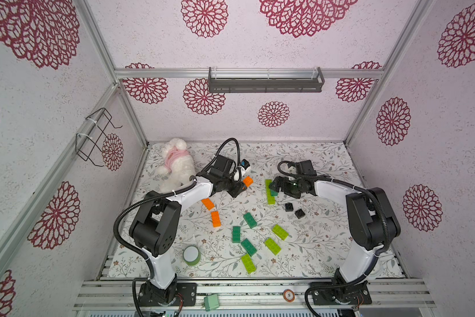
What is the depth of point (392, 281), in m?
0.79
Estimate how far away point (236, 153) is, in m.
1.19
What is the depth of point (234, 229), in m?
0.90
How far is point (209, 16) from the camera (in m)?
0.80
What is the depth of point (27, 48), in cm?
57.0
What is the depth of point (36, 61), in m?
0.60
